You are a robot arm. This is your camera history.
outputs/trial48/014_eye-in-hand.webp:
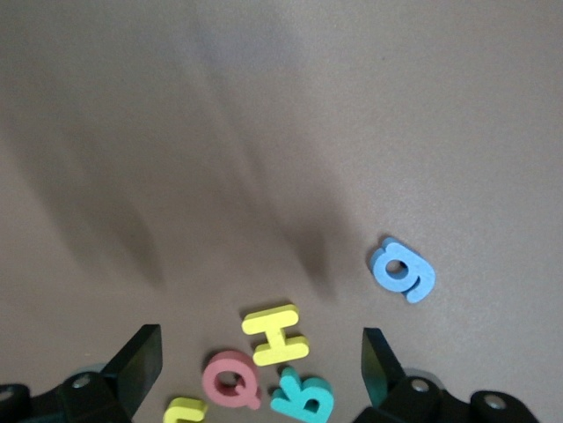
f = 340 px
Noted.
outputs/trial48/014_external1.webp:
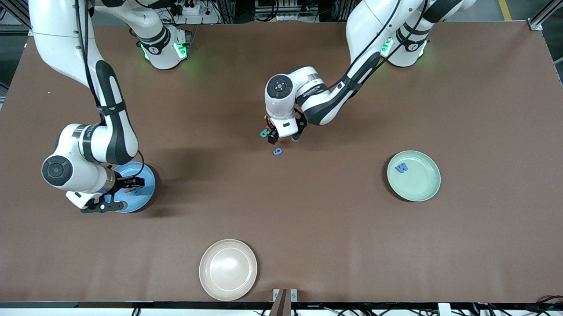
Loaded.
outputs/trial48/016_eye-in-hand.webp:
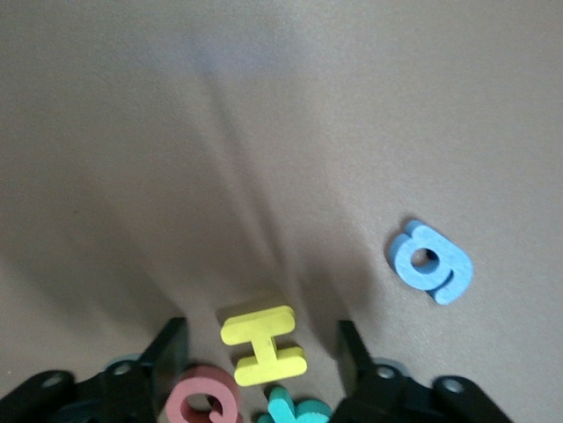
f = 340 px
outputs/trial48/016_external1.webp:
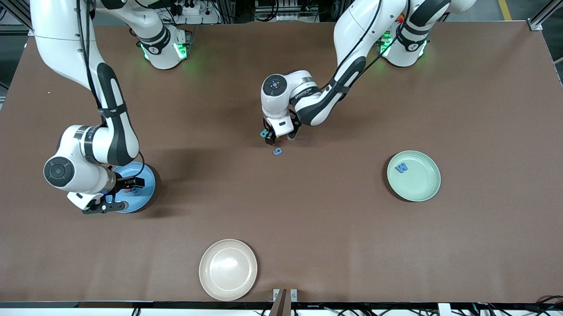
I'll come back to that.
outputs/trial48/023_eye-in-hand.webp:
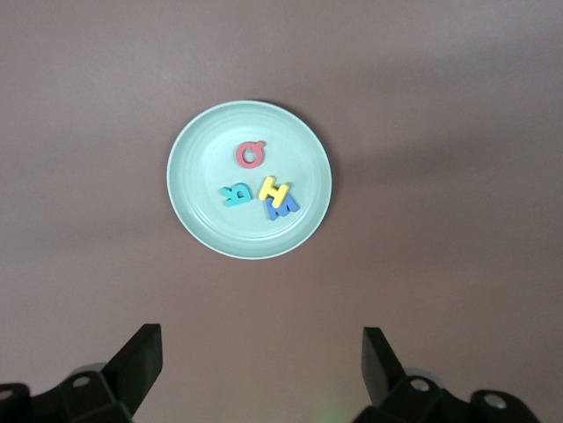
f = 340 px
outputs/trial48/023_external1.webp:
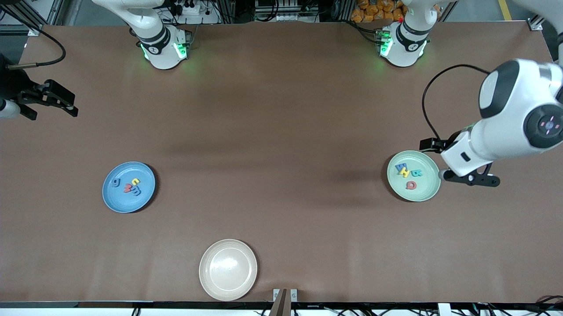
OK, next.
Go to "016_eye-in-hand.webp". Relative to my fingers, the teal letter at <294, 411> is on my right.
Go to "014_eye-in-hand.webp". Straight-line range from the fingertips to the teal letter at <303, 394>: 0.054 m.
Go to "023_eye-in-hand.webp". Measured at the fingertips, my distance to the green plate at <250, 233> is 0.298 m.
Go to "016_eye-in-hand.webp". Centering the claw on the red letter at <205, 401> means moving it 0.026 m left and 0.023 m down.
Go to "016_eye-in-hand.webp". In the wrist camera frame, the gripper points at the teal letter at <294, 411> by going down.
